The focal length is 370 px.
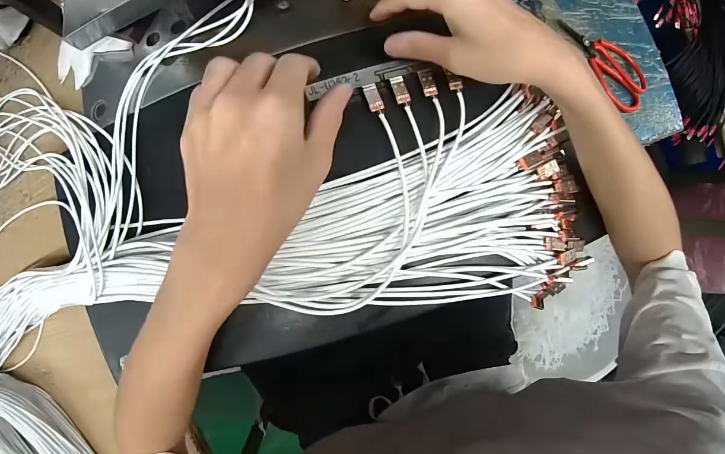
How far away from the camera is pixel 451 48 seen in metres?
0.230

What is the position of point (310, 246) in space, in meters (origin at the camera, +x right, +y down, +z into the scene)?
(-0.040, 0.015, 0.284)

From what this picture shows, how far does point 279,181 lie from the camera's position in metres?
0.187

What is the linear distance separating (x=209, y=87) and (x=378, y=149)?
151mm

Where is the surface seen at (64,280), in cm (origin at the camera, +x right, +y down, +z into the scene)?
(-28.0, 5.3, 25.7)

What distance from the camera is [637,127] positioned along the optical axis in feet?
1.038

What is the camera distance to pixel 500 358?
0.496 m

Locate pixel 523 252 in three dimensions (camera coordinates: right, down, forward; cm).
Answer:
(14.5, 2.4, 30.6)

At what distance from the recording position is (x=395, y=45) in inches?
10.02

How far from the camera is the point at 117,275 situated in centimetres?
26.0

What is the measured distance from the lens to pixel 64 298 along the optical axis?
0.846 ft

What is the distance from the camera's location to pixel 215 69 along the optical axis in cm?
19.1

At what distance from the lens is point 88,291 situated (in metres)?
0.251
